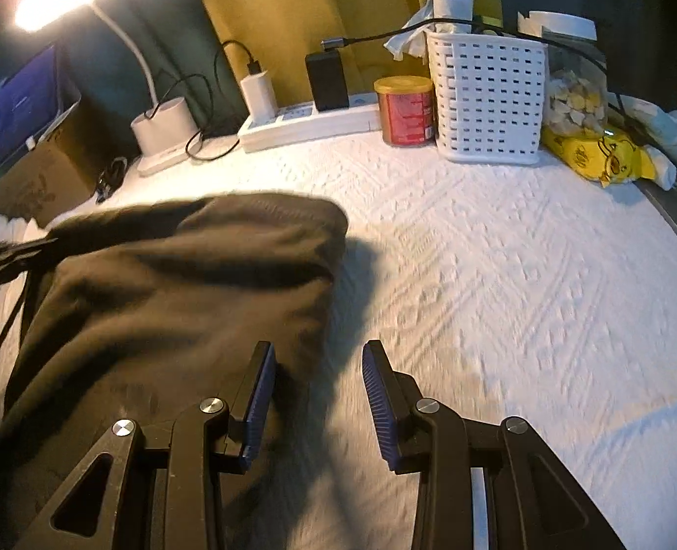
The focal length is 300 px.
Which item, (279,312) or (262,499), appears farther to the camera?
(279,312)

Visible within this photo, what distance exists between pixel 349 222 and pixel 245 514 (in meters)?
0.185

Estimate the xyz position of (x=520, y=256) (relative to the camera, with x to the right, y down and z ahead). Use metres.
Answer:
(0.113, -0.011, 0.164)

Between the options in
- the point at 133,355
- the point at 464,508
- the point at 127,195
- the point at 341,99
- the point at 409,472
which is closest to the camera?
the point at 464,508

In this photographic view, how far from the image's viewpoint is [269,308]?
14.6 cm

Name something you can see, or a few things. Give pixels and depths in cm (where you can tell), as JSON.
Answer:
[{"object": "cardboard box", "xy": [42, 179]}, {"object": "white basket", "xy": [489, 96], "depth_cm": 18.6}, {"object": "red can", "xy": [406, 110], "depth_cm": 24.2}, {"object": "yellow packet", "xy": [598, 157]}]

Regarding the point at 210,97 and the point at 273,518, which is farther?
the point at 210,97

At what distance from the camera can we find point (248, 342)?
13.7 centimetres

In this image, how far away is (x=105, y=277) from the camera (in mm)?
148

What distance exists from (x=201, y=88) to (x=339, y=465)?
447 mm

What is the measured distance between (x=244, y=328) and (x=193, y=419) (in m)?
0.076

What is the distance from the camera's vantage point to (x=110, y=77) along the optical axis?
282 mm

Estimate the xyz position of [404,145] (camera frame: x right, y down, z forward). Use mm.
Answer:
(64, -123, 267)

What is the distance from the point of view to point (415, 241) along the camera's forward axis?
0.187 m

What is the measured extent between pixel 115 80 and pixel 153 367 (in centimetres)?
43.9

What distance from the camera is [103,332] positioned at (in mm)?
135

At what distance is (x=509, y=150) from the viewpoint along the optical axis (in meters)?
0.216

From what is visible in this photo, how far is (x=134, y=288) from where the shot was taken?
15.2 cm
